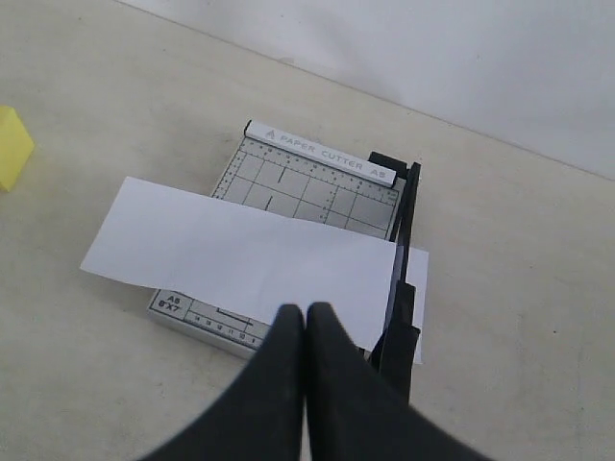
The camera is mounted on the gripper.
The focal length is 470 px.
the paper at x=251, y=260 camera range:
431 millimetres
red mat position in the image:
not visible
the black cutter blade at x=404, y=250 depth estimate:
401 millimetres
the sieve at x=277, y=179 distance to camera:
sieve not found
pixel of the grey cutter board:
x=307, y=187
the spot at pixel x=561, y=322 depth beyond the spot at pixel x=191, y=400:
77 millimetres
